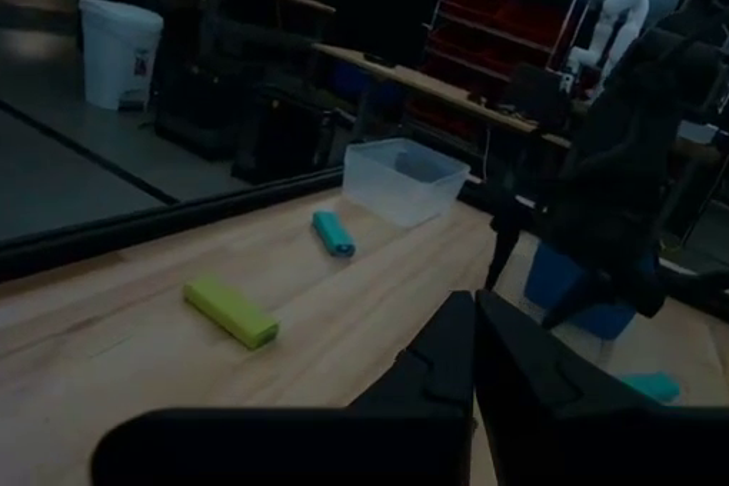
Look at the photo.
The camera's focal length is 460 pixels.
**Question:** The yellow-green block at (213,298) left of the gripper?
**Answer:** Yes.

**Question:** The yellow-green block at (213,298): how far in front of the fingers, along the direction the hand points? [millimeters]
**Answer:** 201 millimeters.

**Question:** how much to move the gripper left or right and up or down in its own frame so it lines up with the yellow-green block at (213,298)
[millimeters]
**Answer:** Left: 168 millimeters, then down: 103 millimeters.

